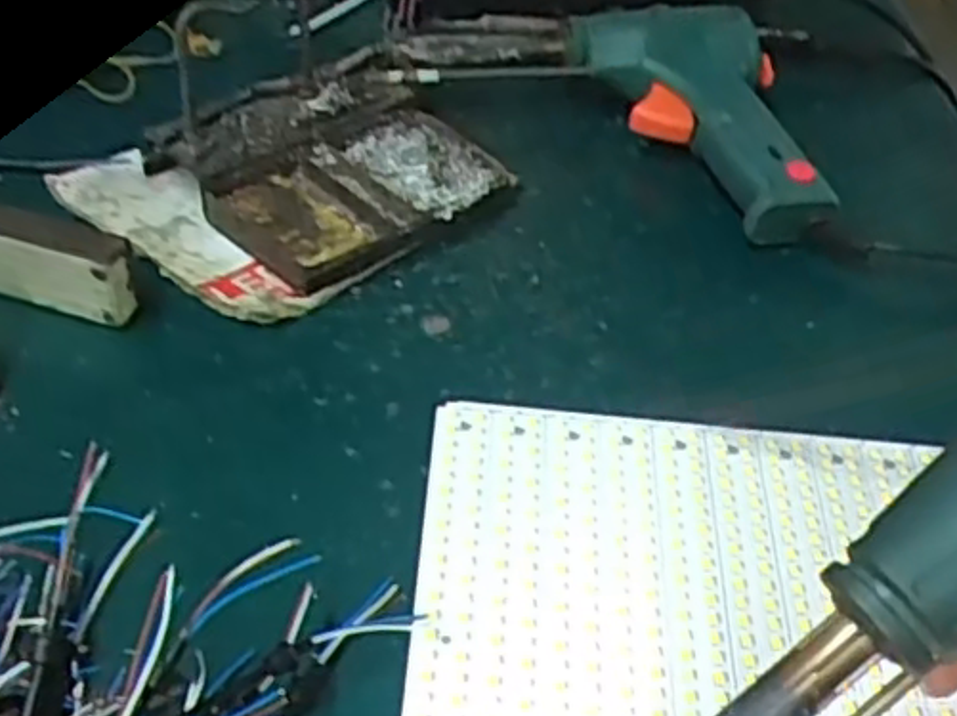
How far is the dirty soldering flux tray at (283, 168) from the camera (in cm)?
43.4
